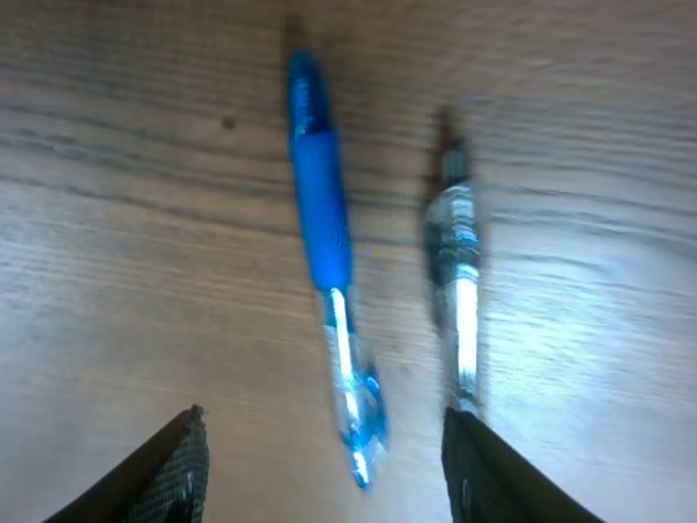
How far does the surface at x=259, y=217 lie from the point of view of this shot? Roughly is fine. 13 centimetres
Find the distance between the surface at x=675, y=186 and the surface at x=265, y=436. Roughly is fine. 15 centimetres
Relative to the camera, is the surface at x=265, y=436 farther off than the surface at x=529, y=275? yes
